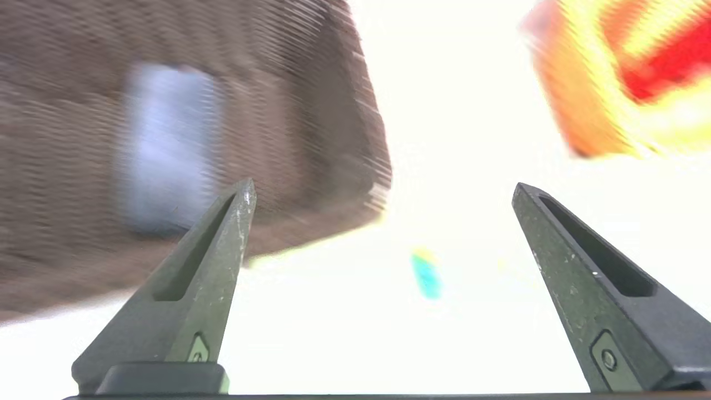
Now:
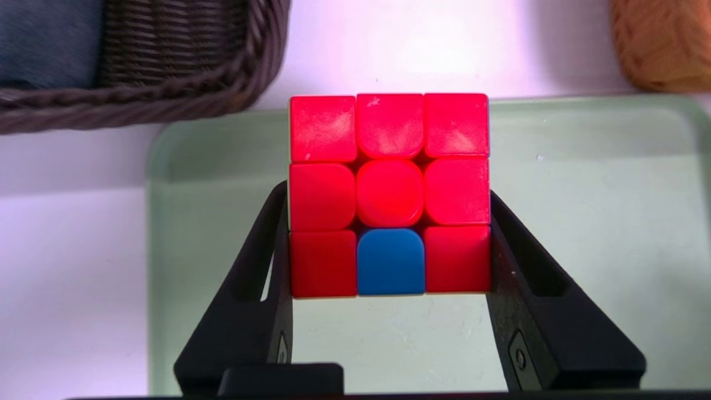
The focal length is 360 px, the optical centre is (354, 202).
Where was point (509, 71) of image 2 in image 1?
[486, 145]
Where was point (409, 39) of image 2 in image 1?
[412, 132]
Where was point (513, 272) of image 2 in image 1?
on the gripper
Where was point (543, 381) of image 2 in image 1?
on the gripper
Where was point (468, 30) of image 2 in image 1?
[451, 120]
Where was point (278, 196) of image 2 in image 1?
on the gripper
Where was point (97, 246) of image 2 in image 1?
hidden
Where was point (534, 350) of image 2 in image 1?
on the gripper
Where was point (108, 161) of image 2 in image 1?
hidden
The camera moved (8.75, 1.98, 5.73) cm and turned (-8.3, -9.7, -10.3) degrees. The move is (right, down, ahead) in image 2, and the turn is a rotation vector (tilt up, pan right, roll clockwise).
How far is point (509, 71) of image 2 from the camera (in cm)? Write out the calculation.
Match in image 1: (486, 145)
Lens distortion: small
Without the rotation = (486, 145) rotated by (8.3, 9.7, 10.3) degrees = (580, 116)
Parallax in x = 580 - 509 = 71 px
Pixels from centre = 580 - 354 = 226 px
Depth = (focal length * move right - pixels from centre * move ahead) / parallax = (360 * 8.75 - 226 * 5.73) / 71 = (3150 - 1294.98) / 71 = 1855.02 / 71 = 26.1 cm
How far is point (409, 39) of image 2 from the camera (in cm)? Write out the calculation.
Match in image 1: (412, 132)
Lens distortion: small
Without the rotation = (412, 132) rotated by (8.3, 9.7, 10.3) degrees = (498, 90)
Parallax in x = 498 - 409 = 89 px
Pixels from centre = 498 - 354 = 144 px
Depth = (focal length * move right - pixels from centre * move ahead) / parallax = (360 * 8.75 - 144 * 5.73) / 89 = (3150 - 825.12) / 89 = 2324.88 / 89 = 26.1 cm
